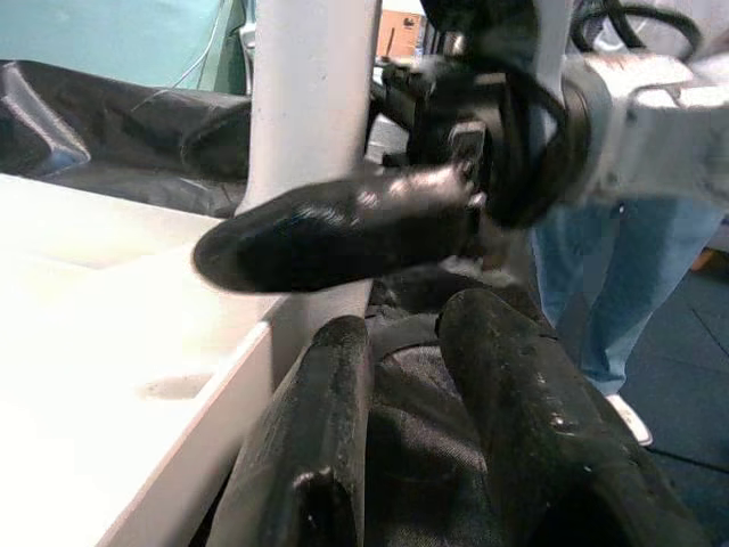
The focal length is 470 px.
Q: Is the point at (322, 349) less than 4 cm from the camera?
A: No.
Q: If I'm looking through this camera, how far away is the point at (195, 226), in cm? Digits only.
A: 19.7
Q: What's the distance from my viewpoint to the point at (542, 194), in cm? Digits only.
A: 15.9
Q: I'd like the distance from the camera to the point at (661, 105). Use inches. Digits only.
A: 6.4
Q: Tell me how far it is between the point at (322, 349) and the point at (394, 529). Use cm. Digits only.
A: 6.5
